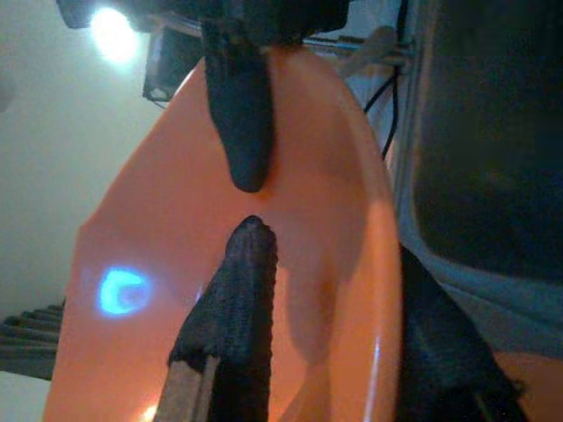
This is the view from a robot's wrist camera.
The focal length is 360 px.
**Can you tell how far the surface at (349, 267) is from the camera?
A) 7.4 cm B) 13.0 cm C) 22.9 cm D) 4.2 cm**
A

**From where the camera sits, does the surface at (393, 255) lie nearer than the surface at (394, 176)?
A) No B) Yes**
B

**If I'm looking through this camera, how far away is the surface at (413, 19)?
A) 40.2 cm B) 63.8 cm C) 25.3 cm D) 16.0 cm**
A

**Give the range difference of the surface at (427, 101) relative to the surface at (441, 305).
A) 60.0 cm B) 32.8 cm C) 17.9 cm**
B

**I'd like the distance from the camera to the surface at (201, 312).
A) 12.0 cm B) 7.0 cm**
B

